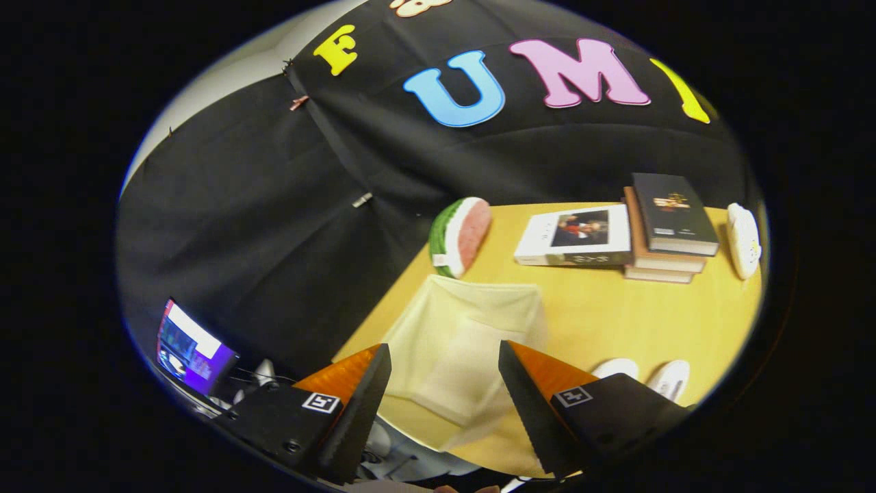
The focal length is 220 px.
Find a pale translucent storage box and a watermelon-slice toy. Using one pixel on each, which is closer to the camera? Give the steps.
Pale translucent storage box: at (465, 342), depth ~ 42.2 cm
Watermelon-slice toy: at (460, 236), depth ~ 57.4 cm
Compare the depths: 42.2 < 57.4
Answer: pale translucent storage box
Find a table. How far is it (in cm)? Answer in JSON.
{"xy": [616, 308], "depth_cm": 31.7}
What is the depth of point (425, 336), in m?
0.39
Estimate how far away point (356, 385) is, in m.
0.09
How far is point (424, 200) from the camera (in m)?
0.97
